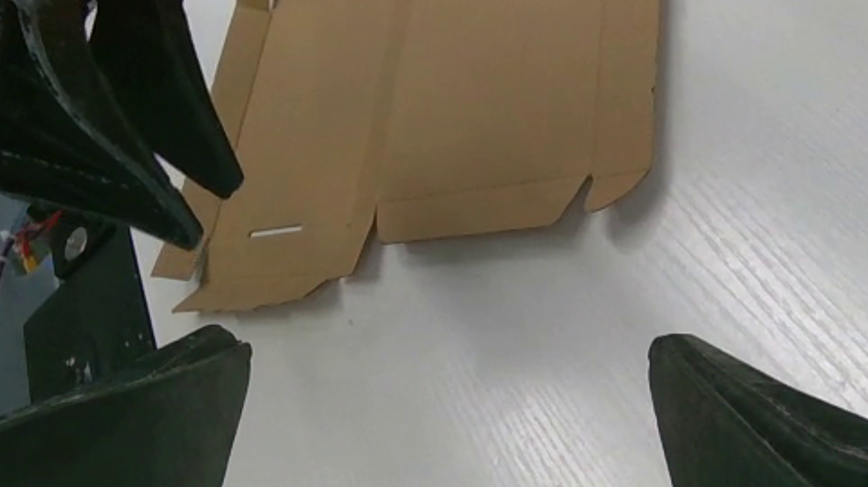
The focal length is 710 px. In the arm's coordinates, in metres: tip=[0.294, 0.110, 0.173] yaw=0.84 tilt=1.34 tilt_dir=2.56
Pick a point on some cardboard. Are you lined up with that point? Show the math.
Cardboard: at (455, 73)
Spot straight below the gripper: (671, 454)
Error right in the picture: about -0.102 m
Error up in the picture: about 0.228 m
Picture right, in the arm's axes = (cos(yaw), sin(yaw)) = (cos(0.84), sin(0.84)) = (0.667, 0.745)
Picture up, in the arm's axes = (-sin(yaw), cos(yaw)) = (-0.745, 0.667)
Move = error right * picture right + error up * picture up = -0.102 * (0.667, 0.745) + 0.228 * (-0.745, 0.667) = (-0.238, 0.076) m
Goal = tip + move = (0.294, 0.110) + (-0.238, 0.076) = (0.056, 0.186) m
Distance to move = sqrt((-0.238)^2 + 0.076^2) = 0.250 m
Lined up (within 0.02 m)? 0.250 >= 0.02, so no
